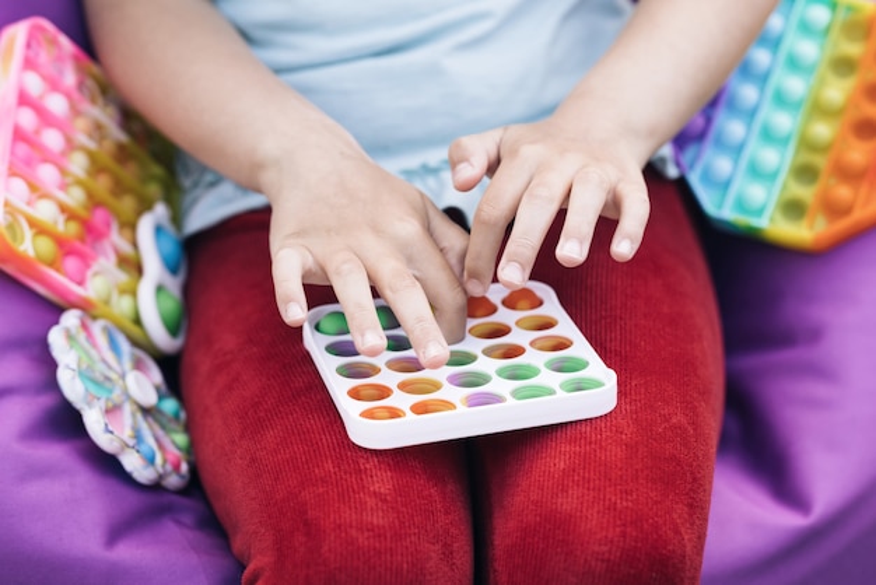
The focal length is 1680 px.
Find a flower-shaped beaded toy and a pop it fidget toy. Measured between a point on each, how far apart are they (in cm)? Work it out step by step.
Flower-shaped beaded toy: pixel (122, 399), depth ≈ 68.7 cm
Pop it fidget toy: pixel (475, 377), depth ≈ 63.4 cm
Difference in the image plane ≈ 14.3 cm
Depth difference = 68.7 - 63.4 = 5.3 cm
Straight-line distance = √(difference in the image plane² + depth difference²) = √(14.3² + 5.3²) = 15.3 cm
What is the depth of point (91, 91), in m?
0.782
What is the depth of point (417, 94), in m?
0.741
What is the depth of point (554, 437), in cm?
61.6
